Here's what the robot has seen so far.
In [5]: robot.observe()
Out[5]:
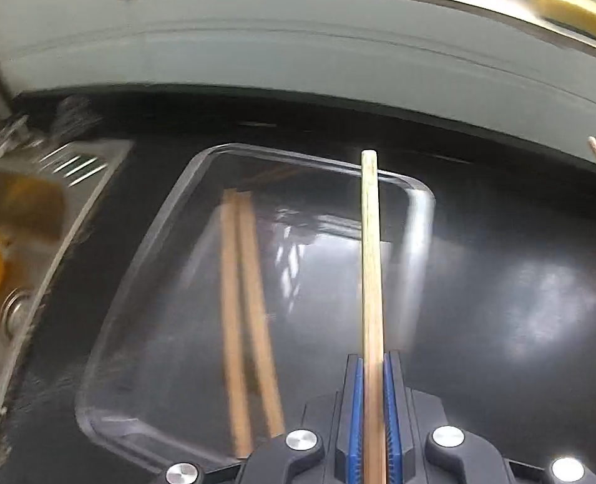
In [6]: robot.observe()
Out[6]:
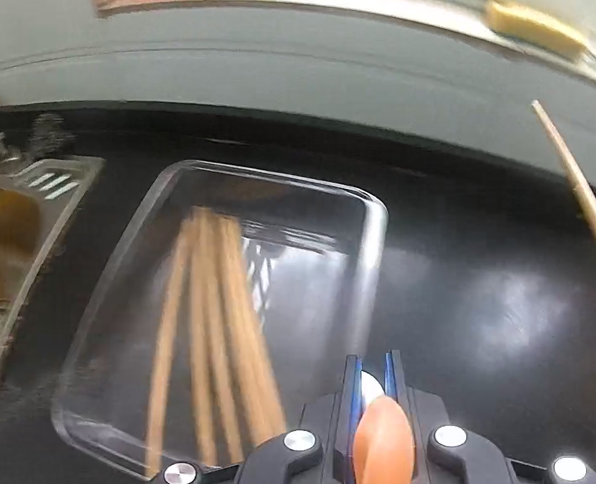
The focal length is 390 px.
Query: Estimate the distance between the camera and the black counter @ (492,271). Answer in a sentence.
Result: Its depth is about 340 mm.
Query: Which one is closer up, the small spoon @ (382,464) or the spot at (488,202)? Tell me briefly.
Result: Should be the small spoon @ (382,464).
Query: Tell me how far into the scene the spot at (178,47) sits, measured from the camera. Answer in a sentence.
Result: The camera is 372 mm from the spot at (178,47).
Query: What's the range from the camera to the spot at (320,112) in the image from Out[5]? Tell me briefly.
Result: Roughly 397 mm from the viewpoint.
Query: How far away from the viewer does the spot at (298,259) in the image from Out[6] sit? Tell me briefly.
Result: Somewhere near 347 mm.
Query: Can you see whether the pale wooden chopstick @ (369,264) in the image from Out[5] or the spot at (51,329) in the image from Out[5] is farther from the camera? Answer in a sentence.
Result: My answer is the spot at (51,329) in the image from Out[5].
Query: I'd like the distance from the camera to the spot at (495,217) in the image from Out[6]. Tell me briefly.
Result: 380 mm from the camera.
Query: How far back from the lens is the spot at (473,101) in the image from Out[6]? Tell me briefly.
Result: Roughly 342 mm from the viewpoint.
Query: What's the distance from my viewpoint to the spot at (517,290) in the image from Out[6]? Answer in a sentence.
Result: The depth is 326 mm.
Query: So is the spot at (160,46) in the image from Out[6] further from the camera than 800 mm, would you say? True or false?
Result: false
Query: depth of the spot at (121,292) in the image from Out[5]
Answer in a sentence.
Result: It's about 269 mm away.
